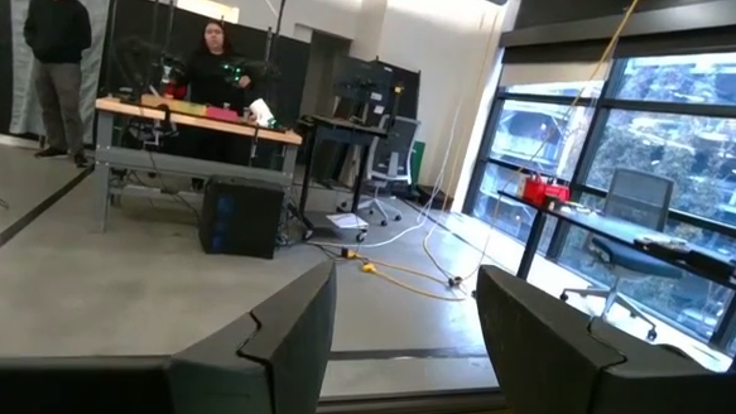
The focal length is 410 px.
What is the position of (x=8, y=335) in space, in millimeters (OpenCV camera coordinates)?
(-1376, 490, 1539)

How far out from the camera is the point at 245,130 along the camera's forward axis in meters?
2.617

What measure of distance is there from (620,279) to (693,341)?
1.912ft

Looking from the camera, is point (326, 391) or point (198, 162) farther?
point (198, 162)

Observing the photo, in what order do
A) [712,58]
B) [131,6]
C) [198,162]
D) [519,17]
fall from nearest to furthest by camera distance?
[198,162], [712,58], [131,6], [519,17]

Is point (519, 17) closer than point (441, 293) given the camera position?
No

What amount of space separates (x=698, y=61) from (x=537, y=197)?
1.903 meters

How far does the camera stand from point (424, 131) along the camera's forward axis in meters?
4.835

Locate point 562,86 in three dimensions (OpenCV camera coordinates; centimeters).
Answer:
(192.1, -119.2, 403.1)

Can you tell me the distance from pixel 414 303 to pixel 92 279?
1757 mm

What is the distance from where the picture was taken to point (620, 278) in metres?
2.948

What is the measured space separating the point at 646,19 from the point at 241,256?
11.727ft

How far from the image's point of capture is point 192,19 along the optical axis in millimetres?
3350

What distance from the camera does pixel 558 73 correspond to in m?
4.050

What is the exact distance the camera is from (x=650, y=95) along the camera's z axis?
336.3 cm

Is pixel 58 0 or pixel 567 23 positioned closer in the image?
pixel 58 0

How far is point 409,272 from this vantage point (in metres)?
2.966

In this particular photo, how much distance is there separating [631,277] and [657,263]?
28.4cm

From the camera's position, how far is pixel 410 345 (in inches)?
81.24

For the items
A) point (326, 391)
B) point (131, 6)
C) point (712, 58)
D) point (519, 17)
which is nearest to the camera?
point (326, 391)

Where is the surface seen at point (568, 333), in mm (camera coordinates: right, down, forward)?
(33, 21, 67)

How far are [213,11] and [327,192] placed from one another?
1.916m

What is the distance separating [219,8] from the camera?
3.551 metres
